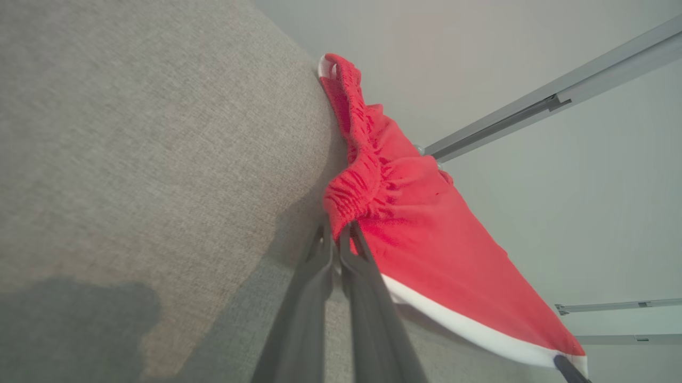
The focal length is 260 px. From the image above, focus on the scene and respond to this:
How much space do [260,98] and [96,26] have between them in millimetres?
80

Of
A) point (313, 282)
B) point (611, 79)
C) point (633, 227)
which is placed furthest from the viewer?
point (633, 227)

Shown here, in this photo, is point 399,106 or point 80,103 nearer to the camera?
point 80,103

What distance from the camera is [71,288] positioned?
0.260 ft

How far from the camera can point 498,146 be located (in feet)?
1.759

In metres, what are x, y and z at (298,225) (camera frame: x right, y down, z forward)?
(-0.022, 0.022, 0.141)

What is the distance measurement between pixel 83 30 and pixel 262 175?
0.329 ft

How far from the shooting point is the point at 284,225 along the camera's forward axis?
0.136 metres

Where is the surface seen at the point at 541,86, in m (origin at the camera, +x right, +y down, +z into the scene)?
(0.328, -0.160, 0.417)

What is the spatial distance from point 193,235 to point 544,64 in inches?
20.06

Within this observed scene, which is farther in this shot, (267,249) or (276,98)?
(276,98)

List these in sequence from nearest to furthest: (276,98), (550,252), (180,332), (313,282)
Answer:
(313,282) < (180,332) < (276,98) < (550,252)

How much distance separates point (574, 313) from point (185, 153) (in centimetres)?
130.8

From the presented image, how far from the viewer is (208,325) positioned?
9.9 centimetres

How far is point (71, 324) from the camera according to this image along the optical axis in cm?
7.6

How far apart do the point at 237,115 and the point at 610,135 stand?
623 millimetres

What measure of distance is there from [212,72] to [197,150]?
52 mm

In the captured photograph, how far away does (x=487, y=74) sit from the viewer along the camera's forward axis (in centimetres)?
42.1

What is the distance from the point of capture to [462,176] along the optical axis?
2.046 ft

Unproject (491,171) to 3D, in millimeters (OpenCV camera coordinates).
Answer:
(341, -31, 588)

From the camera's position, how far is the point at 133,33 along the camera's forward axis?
0.123 metres

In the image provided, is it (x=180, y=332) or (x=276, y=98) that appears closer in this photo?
(x=180, y=332)

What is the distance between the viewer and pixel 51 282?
0.077m
